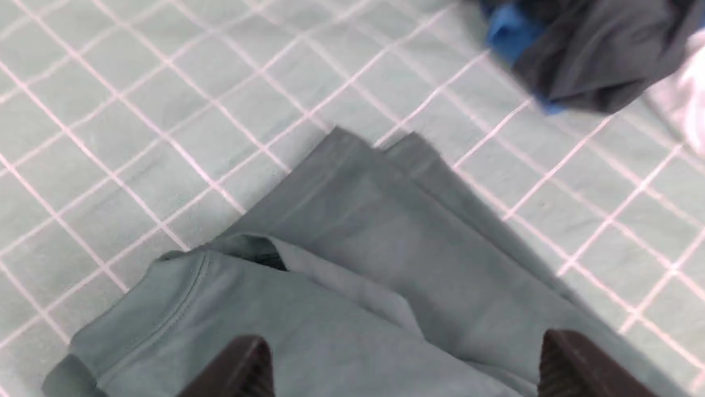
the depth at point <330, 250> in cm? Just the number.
43.7

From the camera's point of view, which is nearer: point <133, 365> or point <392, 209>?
point <133, 365>

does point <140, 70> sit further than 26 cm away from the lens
Yep

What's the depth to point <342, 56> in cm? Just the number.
51.2

